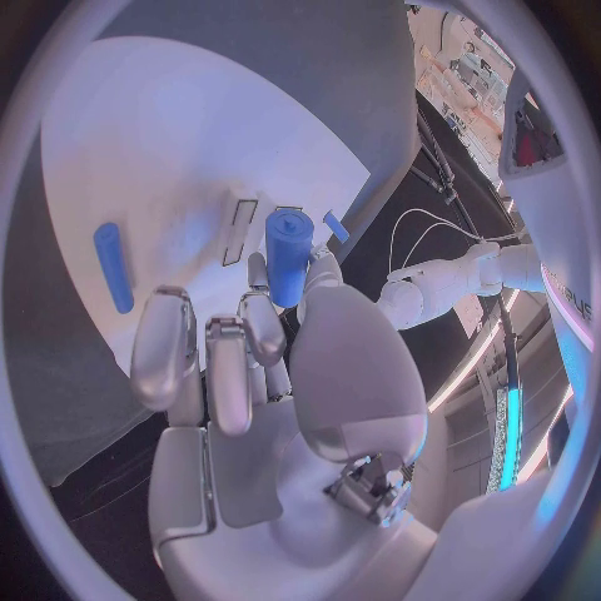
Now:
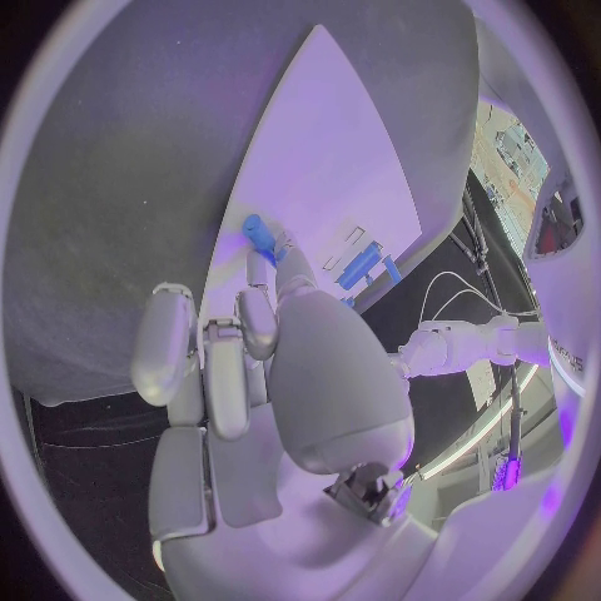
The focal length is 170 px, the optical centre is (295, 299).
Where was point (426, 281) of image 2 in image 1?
[391, 223]
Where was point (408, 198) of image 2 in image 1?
[325, 137]
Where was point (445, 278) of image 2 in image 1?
[411, 216]
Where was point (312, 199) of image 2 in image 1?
[152, 211]
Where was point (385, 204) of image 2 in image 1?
[284, 157]
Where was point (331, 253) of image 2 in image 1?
[223, 250]
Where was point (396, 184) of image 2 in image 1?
[289, 124]
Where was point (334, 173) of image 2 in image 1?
[161, 164]
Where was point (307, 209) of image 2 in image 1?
[154, 224]
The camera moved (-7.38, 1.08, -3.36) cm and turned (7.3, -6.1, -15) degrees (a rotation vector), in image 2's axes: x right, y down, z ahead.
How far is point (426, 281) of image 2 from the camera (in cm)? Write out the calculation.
In image 1: (391, 223)
Lens distortion: too large to triangulate
Estimated depth: about 63.0 cm
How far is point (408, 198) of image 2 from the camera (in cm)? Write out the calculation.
In image 1: (325, 137)
Lens distortion: too large to triangulate
Estimated depth: about 17.4 cm
